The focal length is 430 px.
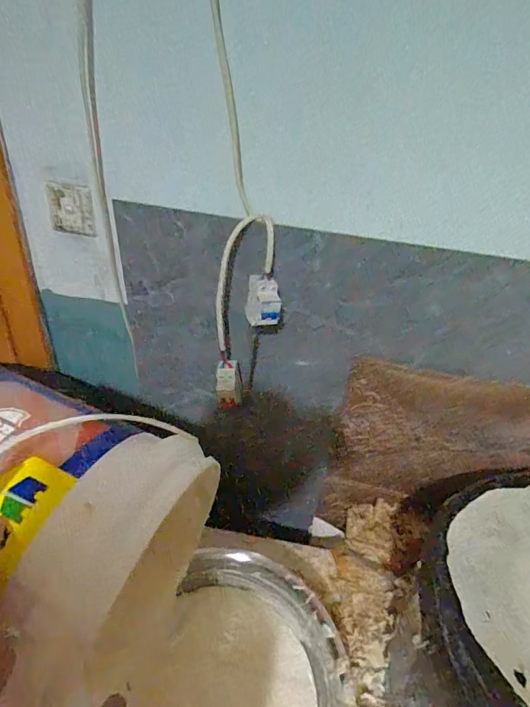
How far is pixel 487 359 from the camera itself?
2.487ft

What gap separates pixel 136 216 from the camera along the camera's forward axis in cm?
76.0

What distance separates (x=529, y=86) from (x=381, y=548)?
0.84m

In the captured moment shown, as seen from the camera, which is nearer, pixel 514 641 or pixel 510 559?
pixel 514 641

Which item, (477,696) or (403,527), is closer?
(477,696)

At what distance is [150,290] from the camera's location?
87.2 centimetres

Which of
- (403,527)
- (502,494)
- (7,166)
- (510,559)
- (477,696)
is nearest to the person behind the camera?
(477,696)

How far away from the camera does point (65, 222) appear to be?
83.3 cm

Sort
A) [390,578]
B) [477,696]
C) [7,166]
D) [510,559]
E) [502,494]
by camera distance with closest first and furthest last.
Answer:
[477,696]
[510,559]
[502,494]
[7,166]
[390,578]

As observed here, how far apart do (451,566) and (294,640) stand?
326mm

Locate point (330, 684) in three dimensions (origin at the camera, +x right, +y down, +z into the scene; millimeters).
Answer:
(99, 495, 651)

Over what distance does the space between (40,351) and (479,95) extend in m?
0.98

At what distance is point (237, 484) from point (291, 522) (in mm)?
176

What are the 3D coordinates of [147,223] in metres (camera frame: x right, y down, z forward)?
(-0.205, -0.228, 0.760)

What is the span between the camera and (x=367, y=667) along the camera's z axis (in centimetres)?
73.7

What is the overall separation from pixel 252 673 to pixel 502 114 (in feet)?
2.80

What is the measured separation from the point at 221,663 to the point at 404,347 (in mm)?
606

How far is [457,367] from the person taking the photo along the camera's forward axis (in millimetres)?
782

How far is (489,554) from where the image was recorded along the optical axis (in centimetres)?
59.1

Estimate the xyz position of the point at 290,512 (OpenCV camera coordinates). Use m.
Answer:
(0.063, 0.391, 1.069)

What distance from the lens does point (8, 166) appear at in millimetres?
737

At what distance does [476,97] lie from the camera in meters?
0.46

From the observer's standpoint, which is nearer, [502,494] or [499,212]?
[499,212]
